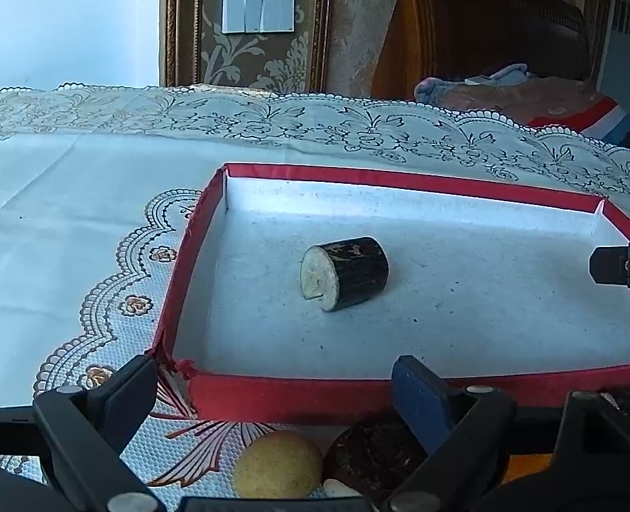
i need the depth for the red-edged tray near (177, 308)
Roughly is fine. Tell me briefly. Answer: The depth is 20cm.
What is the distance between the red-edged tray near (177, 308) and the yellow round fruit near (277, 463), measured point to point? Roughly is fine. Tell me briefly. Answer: Roughly 8cm.
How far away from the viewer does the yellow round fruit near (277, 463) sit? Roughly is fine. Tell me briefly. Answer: Its depth is about 15cm.
